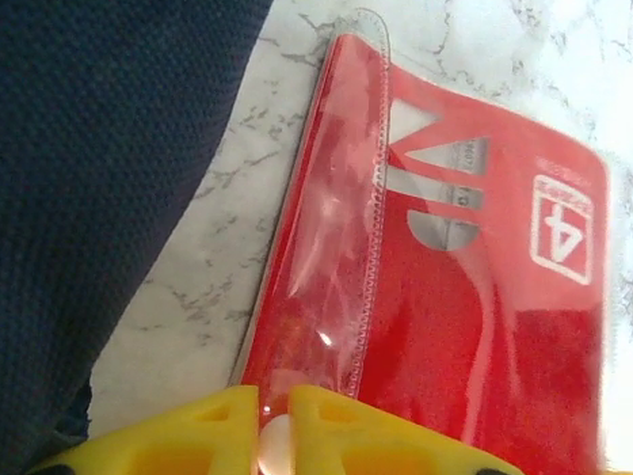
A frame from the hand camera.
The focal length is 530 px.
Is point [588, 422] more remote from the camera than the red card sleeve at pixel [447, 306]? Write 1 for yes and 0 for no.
1
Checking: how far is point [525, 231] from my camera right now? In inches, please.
Approx. 7.2in.
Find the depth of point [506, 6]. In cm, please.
Approx. 17.2cm.
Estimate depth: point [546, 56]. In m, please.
Approx. 0.196m.
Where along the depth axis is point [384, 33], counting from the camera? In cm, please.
Approx. 12.6cm.
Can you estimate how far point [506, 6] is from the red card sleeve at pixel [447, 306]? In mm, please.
Approx. 97mm.
